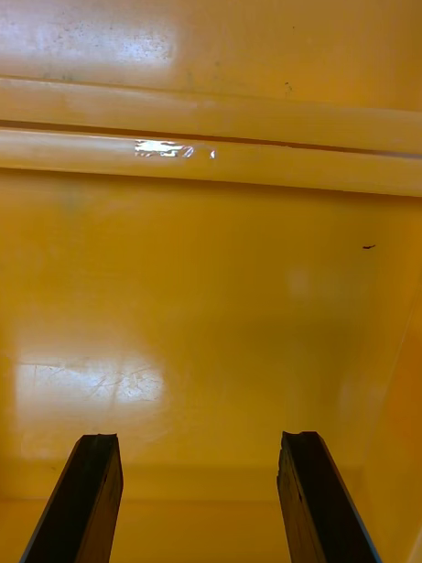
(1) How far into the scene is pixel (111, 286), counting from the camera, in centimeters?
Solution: 22.6 centimeters
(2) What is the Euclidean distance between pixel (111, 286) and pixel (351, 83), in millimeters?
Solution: 179 millimeters
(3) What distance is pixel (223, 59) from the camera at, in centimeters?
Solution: 18.2 centimeters
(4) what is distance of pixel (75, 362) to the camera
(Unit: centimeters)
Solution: 24.5 centimeters
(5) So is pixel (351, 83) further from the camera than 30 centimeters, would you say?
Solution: no
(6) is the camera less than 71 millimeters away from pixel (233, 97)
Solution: no
